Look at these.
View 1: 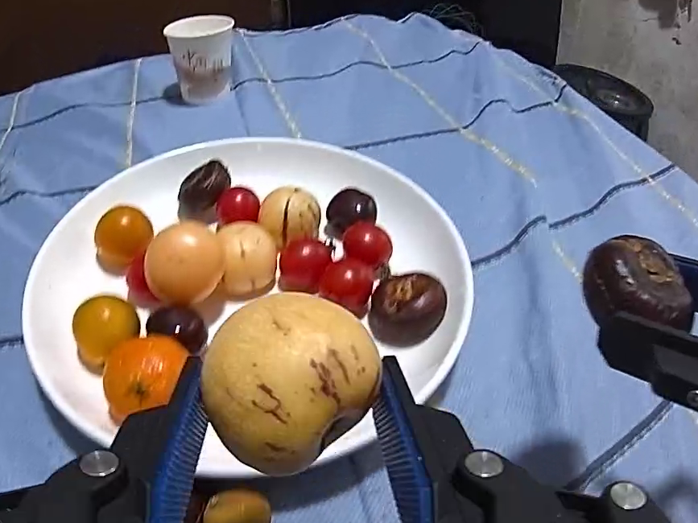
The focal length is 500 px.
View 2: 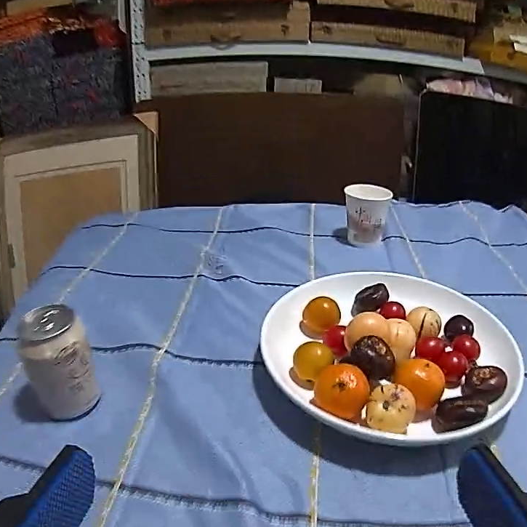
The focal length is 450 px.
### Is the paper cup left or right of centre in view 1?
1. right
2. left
2

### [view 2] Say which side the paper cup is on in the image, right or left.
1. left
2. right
2

